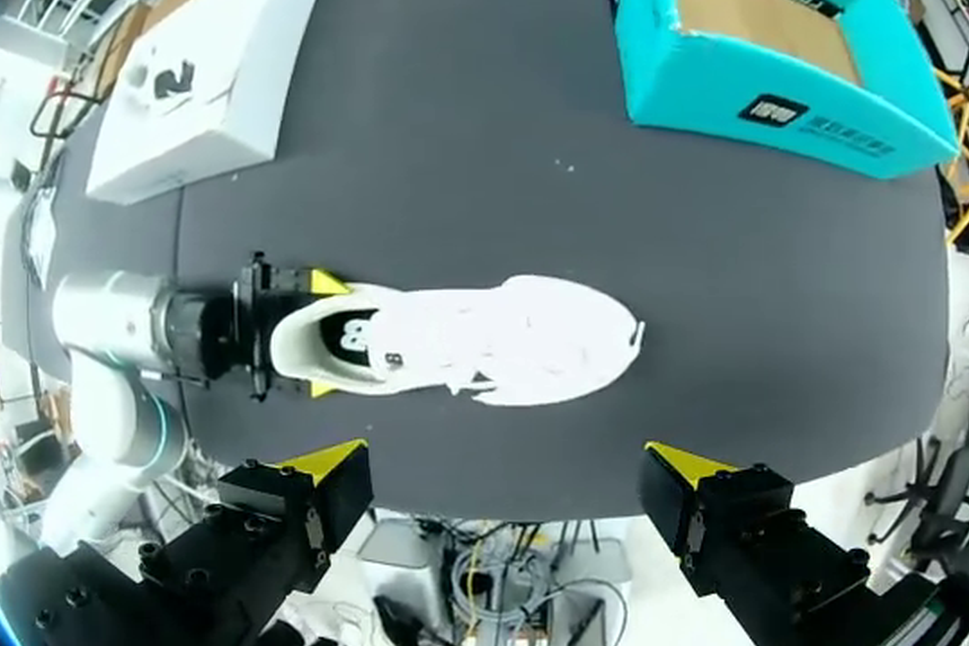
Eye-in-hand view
> Bucketing x into two bins where bin 0 is the left half, which does the shoebox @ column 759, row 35 fall in, column 1 or column 0?
[a] column 0 [b] column 1
[b]
> With image rows numbered from the top starting at zero, is the row number of the shoe larger than that of the shoebox?
[a] no [b] yes
[b]
> Which way in the image would the shoe need to slide to cover the shoebox, left or right?
[a] left [b] right
[b]
> Suppose a caption reads 'the black insole appears on the right side of the shoe'. Is the caption correct?
[a] yes [b] no
[b]
